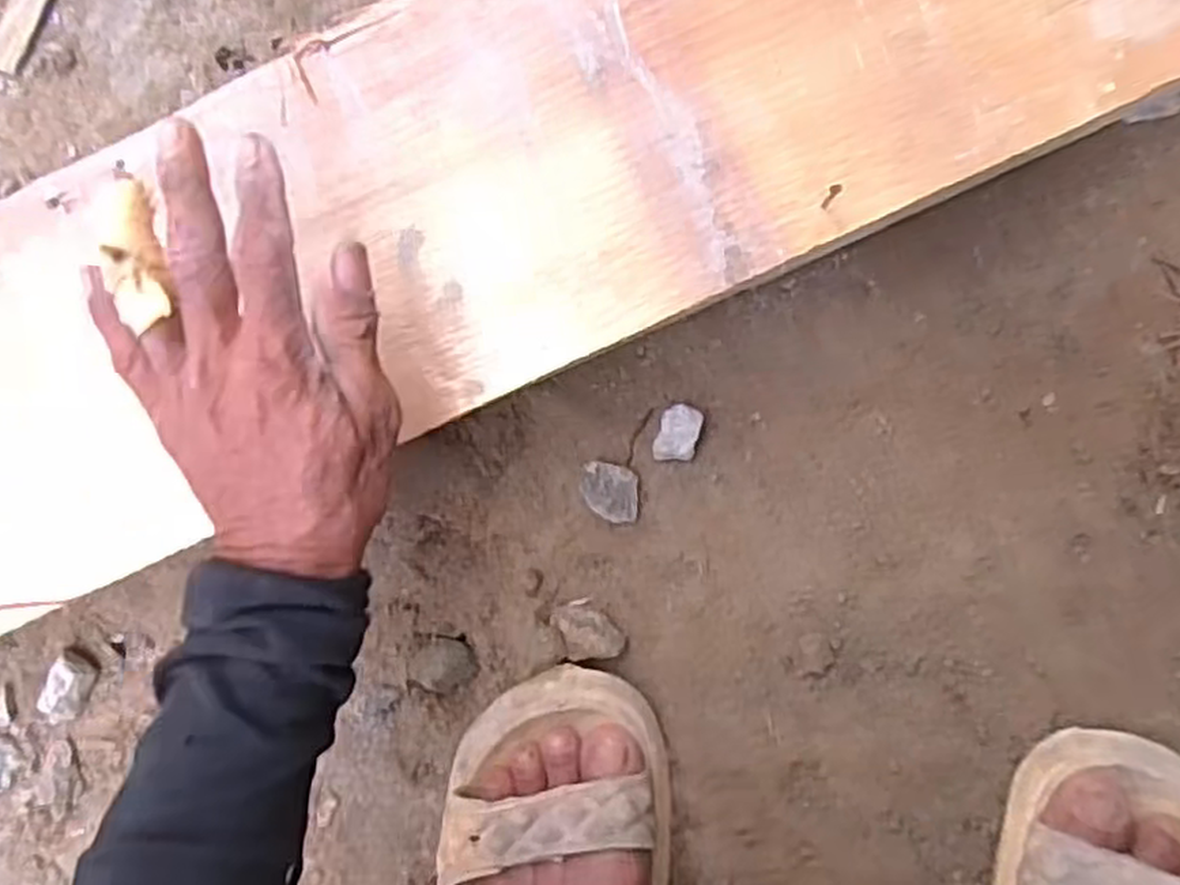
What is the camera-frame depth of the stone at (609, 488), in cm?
45.3
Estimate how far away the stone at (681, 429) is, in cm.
45.5
